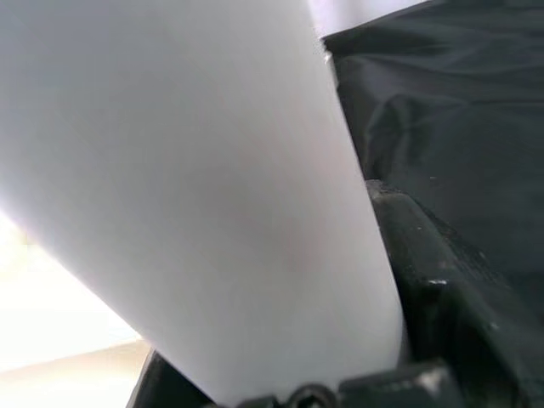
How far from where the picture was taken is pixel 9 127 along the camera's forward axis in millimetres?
45

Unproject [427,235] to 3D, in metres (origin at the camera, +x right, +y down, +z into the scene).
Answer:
(0.027, 0.006, 0.061)

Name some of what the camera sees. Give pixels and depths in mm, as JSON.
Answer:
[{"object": "leg", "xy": [195, 195], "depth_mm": 50}]

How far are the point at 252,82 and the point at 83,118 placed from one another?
23 millimetres

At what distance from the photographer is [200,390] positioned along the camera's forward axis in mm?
64

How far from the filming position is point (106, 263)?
54 millimetres

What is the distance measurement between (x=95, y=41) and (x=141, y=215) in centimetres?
2.4

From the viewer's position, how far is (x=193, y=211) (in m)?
0.051

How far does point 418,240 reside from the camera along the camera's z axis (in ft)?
0.198

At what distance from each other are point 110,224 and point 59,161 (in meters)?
0.011

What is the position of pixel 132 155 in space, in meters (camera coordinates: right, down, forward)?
(-0.019, -0.006, 0.048)

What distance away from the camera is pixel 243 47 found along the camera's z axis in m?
0.046

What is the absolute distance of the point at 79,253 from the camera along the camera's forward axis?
0.054 meters

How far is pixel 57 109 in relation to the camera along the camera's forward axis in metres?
0.045
